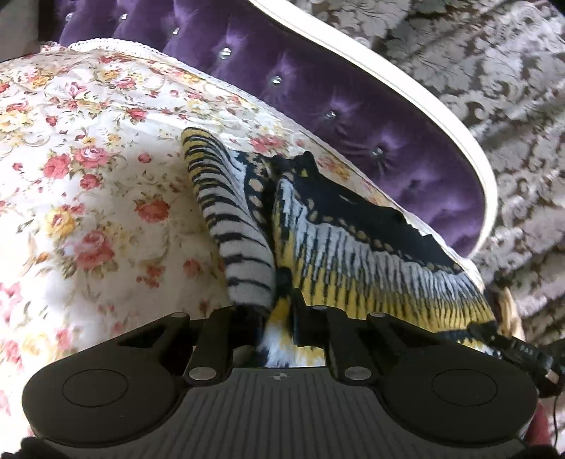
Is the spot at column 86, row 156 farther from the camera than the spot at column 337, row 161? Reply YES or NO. NO
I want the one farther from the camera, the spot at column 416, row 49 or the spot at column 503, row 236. spot at column 503, row 236
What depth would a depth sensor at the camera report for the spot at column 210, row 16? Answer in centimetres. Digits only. 28.9
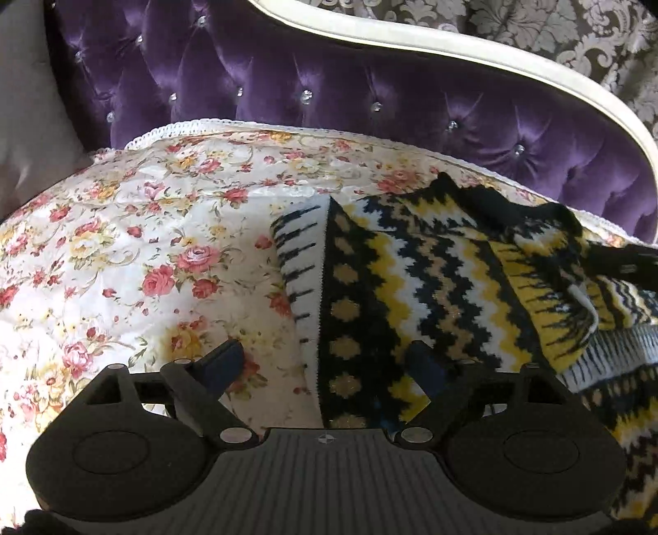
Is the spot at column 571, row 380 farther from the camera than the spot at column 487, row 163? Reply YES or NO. NO
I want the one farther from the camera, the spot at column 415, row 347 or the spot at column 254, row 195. spot at column 254, row 195
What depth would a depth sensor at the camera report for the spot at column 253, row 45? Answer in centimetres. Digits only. 29.6
